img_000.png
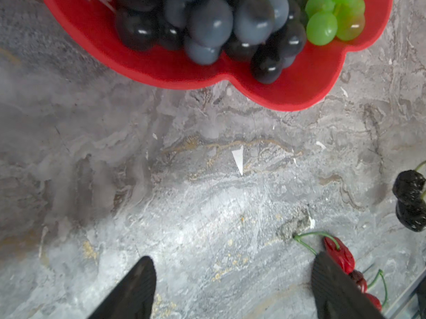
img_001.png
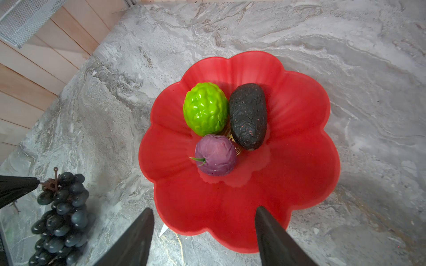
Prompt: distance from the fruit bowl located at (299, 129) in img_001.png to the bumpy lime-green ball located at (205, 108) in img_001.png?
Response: ~12.3 centimeters.

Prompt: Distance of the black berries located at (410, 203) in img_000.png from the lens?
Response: ~21.1 centimeters.

